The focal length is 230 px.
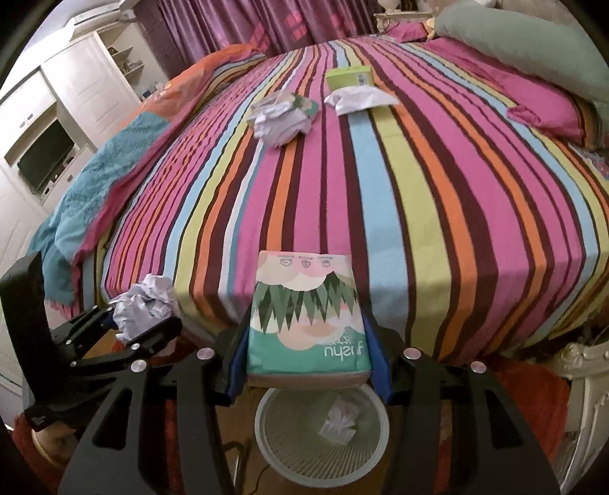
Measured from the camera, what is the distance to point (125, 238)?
0.38 meters

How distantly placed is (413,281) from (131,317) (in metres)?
0.23

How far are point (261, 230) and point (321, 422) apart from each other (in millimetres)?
503

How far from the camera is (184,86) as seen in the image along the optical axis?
2.110 feet

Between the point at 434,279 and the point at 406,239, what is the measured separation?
1.66 inches

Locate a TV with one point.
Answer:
(45, 152)

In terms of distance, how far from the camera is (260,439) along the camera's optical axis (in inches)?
13.09

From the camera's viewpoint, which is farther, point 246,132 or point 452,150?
point 246,132

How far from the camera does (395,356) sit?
73 mm

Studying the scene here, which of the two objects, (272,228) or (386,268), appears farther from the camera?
(272,228)

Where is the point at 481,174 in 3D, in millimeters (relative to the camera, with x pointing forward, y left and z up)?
(187, -181, 78)

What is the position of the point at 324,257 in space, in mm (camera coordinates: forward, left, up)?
(123, -8, -4)

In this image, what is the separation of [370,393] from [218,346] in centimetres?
35.7

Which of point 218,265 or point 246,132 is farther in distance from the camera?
point 246,132

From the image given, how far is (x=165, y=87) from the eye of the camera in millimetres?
760

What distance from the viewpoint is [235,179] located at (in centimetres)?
32.1

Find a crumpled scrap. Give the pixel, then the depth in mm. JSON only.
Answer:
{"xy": [338, 421], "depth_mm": 434}

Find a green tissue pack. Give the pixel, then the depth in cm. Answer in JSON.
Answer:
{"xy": [306, 316], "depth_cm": 9.9}

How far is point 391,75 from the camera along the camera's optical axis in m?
0.39

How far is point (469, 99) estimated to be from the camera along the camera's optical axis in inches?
10.38
